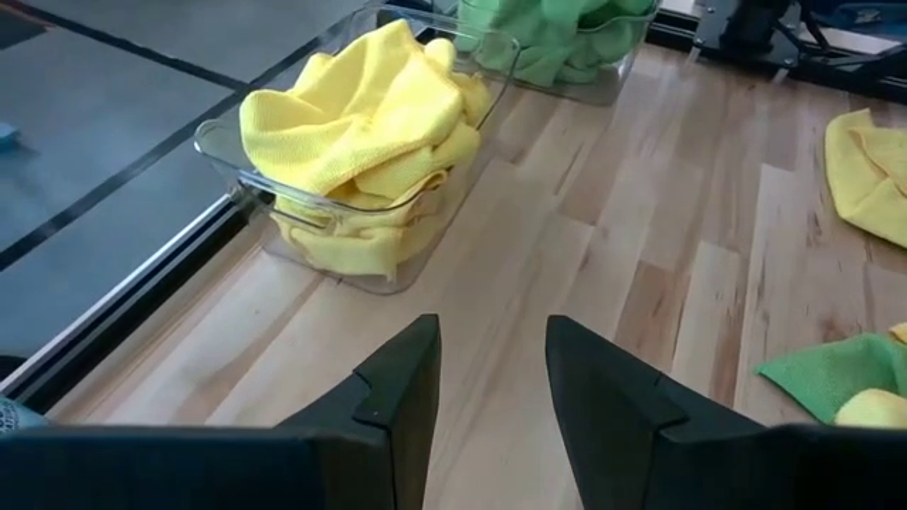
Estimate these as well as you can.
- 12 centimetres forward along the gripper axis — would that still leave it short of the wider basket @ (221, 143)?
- Yep
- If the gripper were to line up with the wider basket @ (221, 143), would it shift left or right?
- Easy: left.
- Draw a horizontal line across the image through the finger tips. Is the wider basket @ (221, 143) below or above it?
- The wider basket @ (221, 143) appears above the finger tips in the image.
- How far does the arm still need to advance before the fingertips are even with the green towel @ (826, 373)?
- Around 17.4 centimetres to go.
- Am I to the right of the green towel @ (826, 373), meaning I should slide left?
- Nope
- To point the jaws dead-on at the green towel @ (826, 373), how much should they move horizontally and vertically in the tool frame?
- Shift 24.7 centimetres to the right and 12.7 centimetres down.
